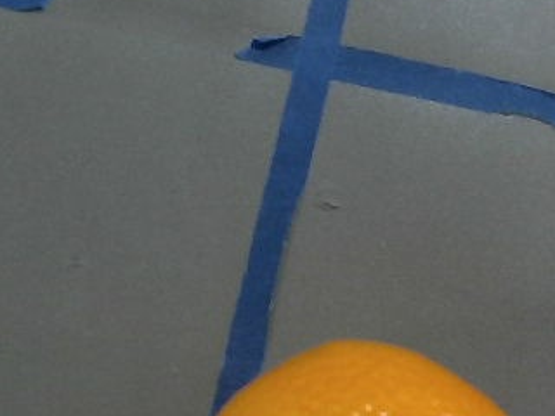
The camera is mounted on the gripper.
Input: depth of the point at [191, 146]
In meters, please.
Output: 0.204
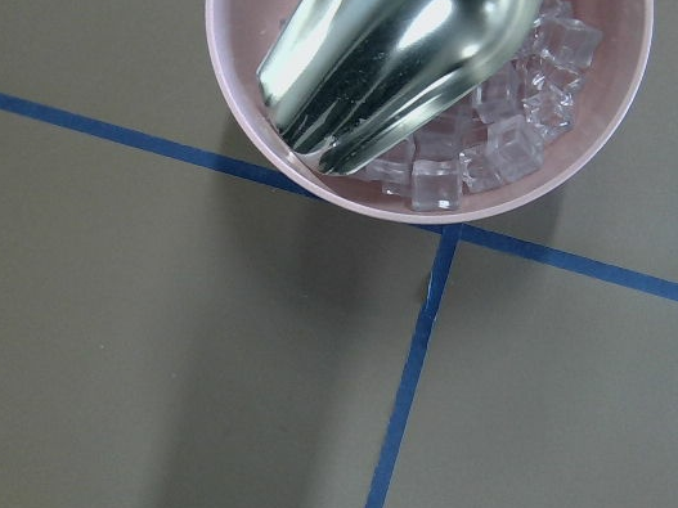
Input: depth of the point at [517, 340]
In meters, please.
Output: 0.343
